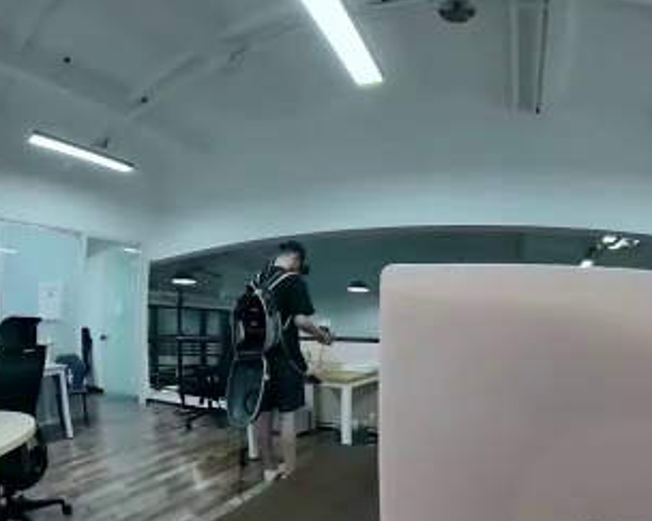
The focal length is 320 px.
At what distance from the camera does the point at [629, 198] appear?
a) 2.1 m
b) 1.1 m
a) 2.1 m
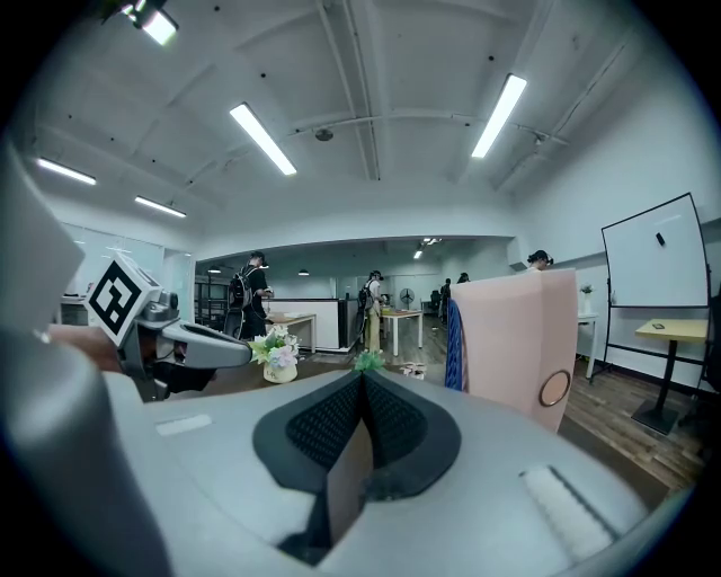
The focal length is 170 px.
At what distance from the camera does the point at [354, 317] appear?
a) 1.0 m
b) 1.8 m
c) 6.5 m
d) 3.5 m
d) 3.5 m
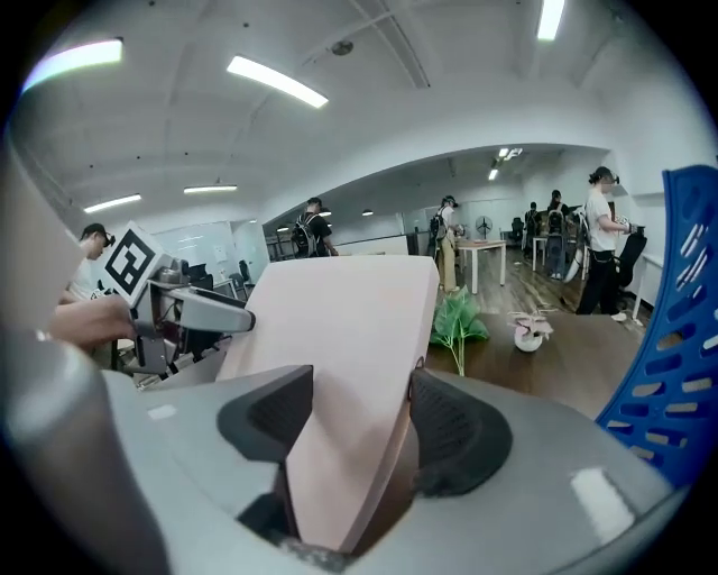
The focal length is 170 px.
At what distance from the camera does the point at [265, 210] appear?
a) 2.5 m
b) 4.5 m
b) 4.5 m
